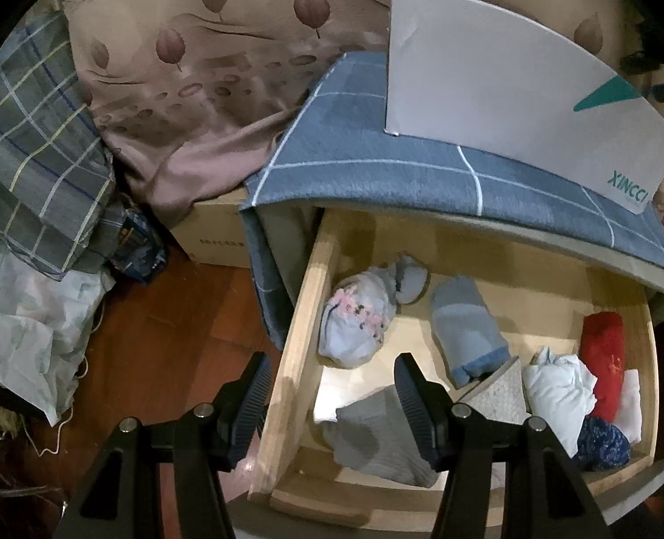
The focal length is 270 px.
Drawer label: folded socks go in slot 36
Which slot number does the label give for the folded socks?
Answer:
Slot 36
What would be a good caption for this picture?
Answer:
Two black robot grippers reach over an open wooden drawer holding folded and bundled cloth items.
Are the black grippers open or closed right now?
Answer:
Both are open
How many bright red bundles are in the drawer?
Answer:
One
Pick the farther one: the cardboard box seen at (213, 231) or the blue checked cloth seen at (359, 156).
Answer:
The cardboard box
